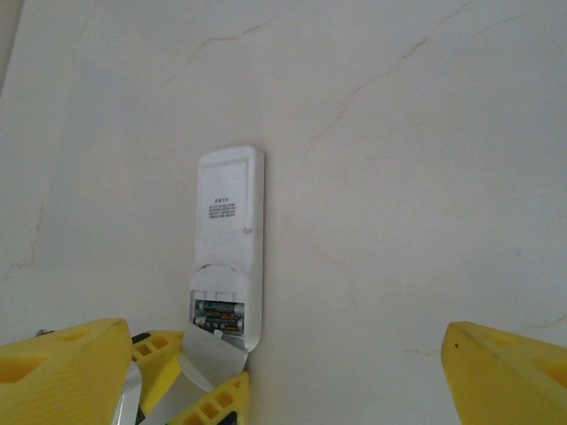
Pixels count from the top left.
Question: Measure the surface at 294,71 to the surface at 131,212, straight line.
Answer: About 19.6 cm

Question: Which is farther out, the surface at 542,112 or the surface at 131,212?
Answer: The surface at 131,212

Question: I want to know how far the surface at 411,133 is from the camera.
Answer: About 20.6 cm

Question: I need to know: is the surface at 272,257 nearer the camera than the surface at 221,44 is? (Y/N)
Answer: Y

